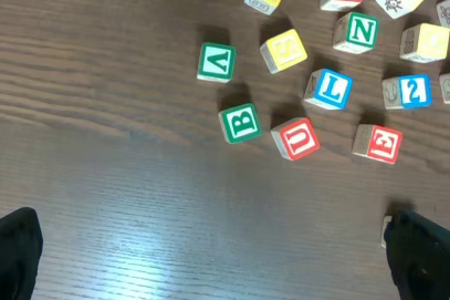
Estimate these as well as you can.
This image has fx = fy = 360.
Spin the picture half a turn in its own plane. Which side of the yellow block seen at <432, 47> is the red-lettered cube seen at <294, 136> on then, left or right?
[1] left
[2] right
[2] right

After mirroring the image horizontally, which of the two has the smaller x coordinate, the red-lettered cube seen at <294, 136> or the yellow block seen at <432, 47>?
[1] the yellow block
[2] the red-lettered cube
[1] the yellow block

